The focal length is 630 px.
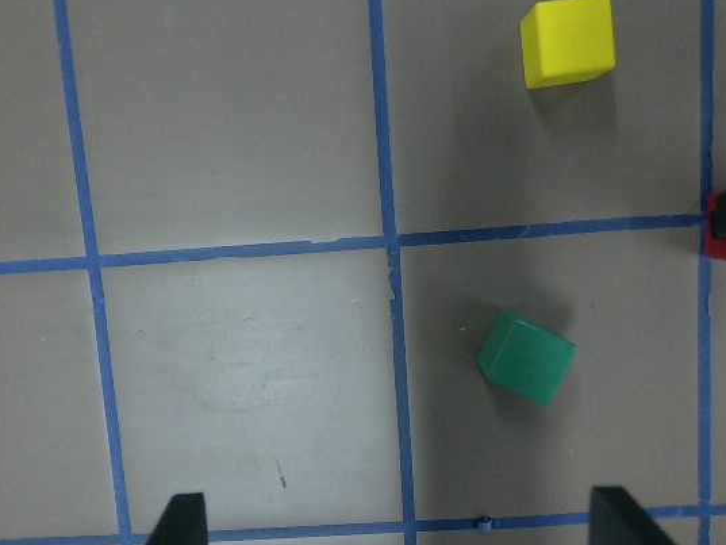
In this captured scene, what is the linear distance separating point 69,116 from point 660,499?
0.564m

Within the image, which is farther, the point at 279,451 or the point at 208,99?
the point at 279,451

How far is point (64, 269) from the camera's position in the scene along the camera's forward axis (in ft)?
1.645

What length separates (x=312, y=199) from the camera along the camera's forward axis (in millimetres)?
490

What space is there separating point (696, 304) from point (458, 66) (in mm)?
261

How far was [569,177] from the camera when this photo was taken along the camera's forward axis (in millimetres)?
483

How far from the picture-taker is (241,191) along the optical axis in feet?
1.605

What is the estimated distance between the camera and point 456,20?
0.465 metres

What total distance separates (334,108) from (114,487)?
0.363 metres

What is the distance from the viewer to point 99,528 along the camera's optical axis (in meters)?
0.537

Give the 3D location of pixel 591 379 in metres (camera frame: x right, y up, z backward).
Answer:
(0.183, -0.085, -0.509)

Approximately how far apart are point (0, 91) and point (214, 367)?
269mm

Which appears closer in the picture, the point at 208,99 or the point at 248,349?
the point at 208,99

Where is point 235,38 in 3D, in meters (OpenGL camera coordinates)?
(-0.095, 0.174, -0.470)

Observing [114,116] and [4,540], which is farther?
[4,540]

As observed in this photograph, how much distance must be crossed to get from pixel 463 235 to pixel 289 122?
0.521 ft

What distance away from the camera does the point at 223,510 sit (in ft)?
1.744

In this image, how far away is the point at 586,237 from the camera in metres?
0.490

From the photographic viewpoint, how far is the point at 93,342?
51.1 centimetres

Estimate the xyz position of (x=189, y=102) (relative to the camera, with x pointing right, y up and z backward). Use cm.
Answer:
(-13.1, 12.9, -47.8)

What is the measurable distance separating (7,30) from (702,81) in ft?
1.704
